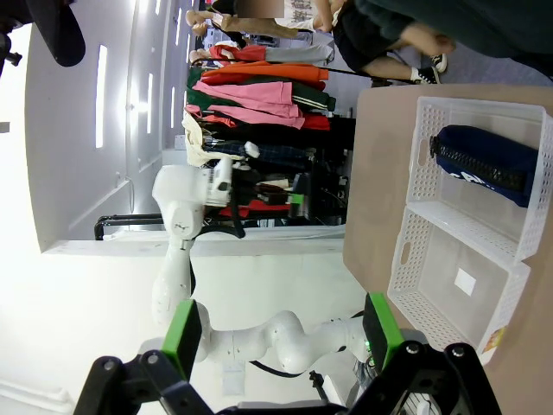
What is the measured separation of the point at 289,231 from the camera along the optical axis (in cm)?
253.6

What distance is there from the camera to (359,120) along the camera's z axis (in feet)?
3.059

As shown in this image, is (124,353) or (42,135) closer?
(42,135)

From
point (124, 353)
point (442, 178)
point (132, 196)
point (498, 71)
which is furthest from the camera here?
point (132, 196)

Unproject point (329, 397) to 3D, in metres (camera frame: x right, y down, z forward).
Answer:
(0.241, 0.852, 1.260)

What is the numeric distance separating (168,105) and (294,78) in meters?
4.577

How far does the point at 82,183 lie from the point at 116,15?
6.156 ft

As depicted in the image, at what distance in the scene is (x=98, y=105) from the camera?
2.683 meters

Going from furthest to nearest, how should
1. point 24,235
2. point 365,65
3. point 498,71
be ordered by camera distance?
point 24,235
point 365,65
point 498,71

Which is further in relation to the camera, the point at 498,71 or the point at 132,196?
the point at 132,196

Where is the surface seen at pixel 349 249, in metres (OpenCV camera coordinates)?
(0.243, 0.125, 1.035)

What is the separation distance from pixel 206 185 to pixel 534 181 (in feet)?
2.017

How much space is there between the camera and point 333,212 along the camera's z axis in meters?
2.680

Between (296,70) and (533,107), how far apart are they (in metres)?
1.654

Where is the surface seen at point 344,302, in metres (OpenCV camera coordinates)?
(0.510, 0.684, 2.288)

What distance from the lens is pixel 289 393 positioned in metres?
2.373

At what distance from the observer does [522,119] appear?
1.161 feet

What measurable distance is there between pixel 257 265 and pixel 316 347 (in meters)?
1.147

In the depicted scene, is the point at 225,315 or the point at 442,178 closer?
the point at 442,178

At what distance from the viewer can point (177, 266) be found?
746 millimetres

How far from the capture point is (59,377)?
2008 mm

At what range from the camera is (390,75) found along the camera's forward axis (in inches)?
62.58

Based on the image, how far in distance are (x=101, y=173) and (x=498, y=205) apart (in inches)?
135.06
